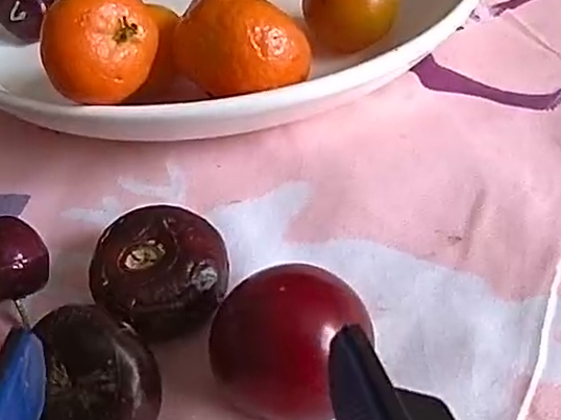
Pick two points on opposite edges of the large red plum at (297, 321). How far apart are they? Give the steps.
Physical size ≈ 3.9 cm
Edge pixels: (245, 412), (327, 270)
Size in the image = sqrt((327 - 245)^2 + (412 - 270)^2) = 164 px
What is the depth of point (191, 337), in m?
0.177
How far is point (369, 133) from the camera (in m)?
0.217
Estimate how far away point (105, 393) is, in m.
0.146
